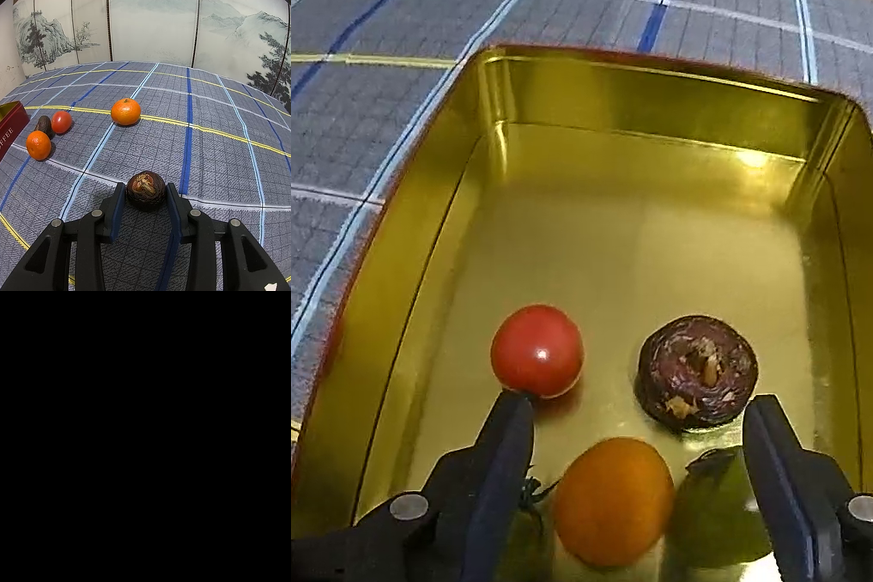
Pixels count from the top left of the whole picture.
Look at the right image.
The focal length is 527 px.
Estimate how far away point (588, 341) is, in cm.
19.4
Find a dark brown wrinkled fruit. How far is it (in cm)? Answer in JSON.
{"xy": [697, 369], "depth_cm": 16.5}
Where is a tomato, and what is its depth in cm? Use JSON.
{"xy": [537, 350], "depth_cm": 16.2}
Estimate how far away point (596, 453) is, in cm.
14.6
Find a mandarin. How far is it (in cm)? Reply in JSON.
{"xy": [615, 501], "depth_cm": 13.5}
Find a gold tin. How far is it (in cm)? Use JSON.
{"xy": [650, 89], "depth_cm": 22.8}
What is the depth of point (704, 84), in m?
0.223
